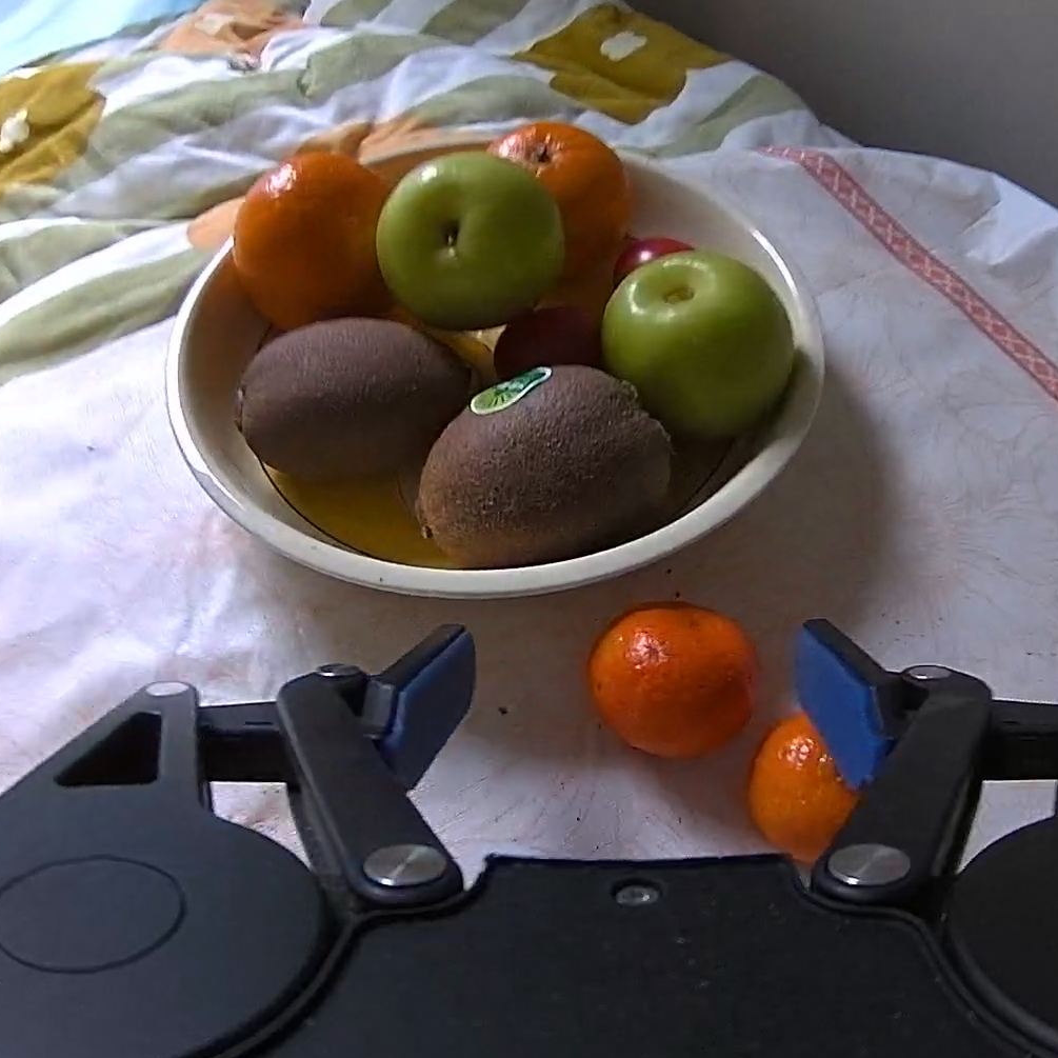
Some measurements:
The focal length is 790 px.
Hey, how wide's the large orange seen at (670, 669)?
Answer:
3.7 cm
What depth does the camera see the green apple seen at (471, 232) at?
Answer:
20.2 cm
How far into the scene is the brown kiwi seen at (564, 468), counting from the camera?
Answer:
18.4 cm
